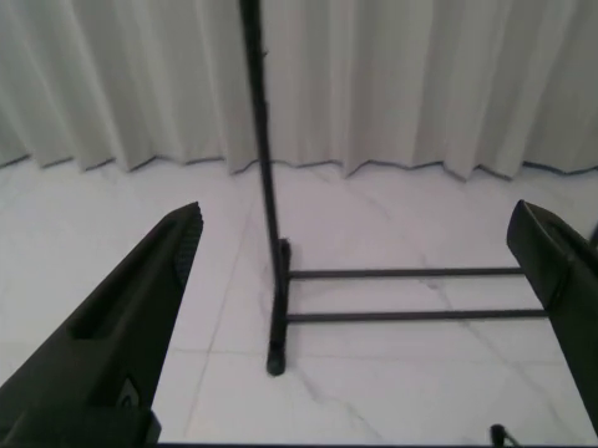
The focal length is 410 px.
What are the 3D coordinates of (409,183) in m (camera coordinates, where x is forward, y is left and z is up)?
(1.407, -0.392, 0.143)

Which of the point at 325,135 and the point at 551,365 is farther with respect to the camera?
the point at 325,135

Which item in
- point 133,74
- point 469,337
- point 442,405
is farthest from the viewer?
point 133,74

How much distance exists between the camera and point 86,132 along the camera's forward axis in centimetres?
144.9

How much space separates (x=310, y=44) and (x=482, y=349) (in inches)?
38.83

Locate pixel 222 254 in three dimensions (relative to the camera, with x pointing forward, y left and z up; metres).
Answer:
(1.150, 0.213, -0.086)

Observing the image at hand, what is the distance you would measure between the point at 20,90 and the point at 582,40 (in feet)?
5.81

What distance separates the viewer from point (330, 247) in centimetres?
116.5

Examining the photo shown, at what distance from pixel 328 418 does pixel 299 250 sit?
1.594 feet

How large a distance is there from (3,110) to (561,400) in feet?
6.04

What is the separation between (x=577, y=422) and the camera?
2.441 feet

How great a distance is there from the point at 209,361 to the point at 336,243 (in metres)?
0.48

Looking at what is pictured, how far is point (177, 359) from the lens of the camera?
896 mm

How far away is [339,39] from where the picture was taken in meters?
1.21

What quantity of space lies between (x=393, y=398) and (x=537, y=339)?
382mm

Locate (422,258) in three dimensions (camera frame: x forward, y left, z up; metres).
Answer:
(1.117, -0.350, -0.097)

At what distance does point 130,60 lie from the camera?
1.33 m

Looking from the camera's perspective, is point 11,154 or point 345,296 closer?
point 345,296

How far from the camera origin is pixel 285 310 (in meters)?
0.95

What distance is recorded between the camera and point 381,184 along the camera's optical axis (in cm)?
140.5

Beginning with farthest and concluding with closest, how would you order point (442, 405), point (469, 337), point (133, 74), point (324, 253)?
1. point (133, 74)
2. point (324, 253)
3. point (469, 337)
4. point (442, 405)

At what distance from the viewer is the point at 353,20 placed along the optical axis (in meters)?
1.16

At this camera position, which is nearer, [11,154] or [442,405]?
[442,405]
